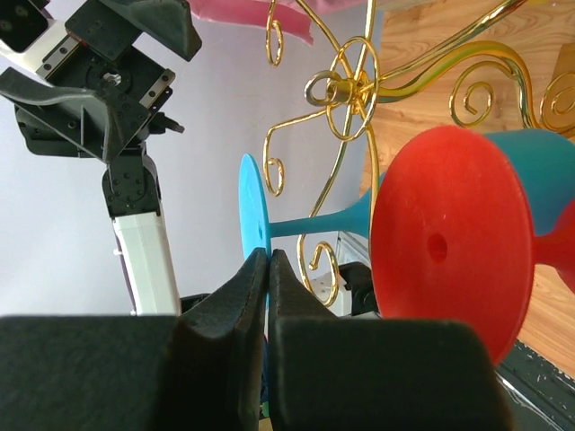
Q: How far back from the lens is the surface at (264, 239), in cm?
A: 14.5 centimetres
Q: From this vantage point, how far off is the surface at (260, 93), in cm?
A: 74.5 centimetres
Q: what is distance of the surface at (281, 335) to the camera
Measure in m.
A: 0.033 metres
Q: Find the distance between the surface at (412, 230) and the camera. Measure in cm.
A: 11.9 centimetres
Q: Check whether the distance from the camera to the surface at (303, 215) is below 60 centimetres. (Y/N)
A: N
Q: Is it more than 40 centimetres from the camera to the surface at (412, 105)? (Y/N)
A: Y
